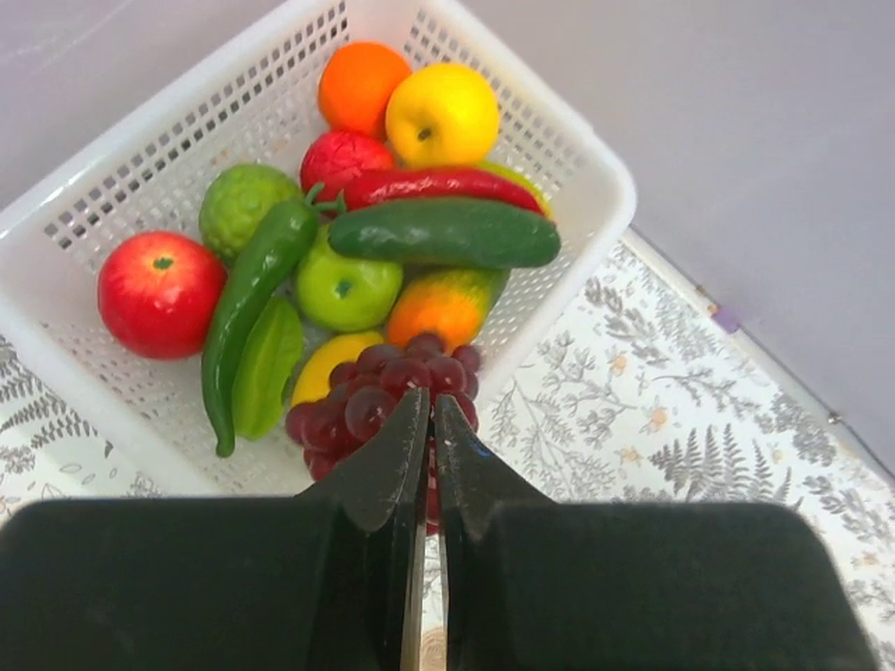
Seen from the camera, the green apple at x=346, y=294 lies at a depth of 35.3 cm.
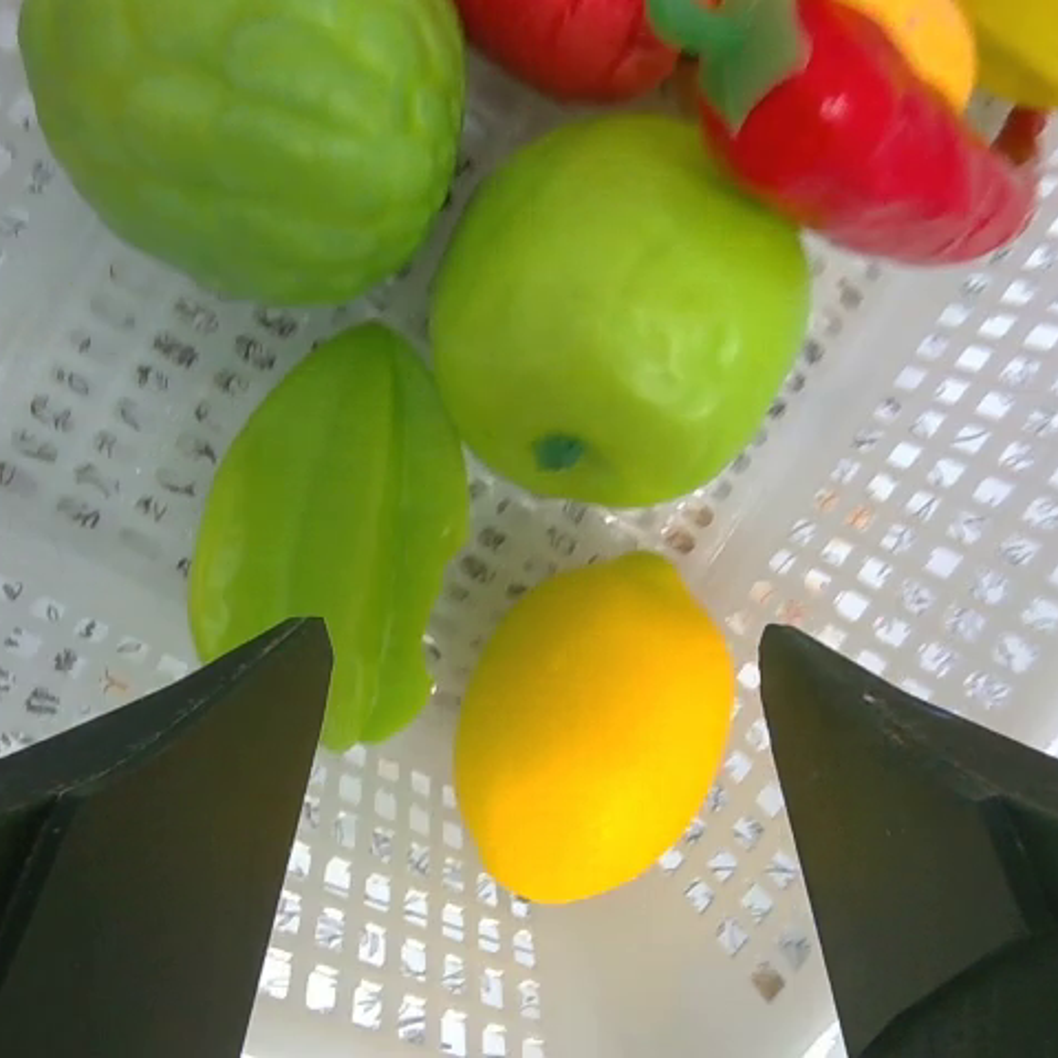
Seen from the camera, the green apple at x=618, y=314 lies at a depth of 15.4 cm.
